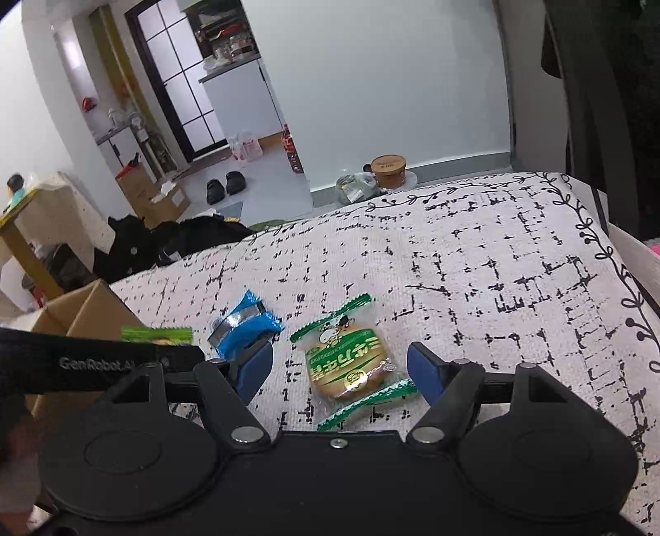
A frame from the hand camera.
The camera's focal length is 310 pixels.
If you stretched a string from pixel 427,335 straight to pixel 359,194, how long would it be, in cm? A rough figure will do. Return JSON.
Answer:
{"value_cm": 98}
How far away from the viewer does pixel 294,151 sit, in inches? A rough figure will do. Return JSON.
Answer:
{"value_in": 62}
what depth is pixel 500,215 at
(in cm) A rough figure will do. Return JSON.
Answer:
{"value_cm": 24}
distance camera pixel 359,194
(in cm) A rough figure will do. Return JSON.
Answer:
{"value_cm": 110}
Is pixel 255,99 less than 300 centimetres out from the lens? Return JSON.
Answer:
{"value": true}
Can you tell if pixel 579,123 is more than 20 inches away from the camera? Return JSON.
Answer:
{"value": false}
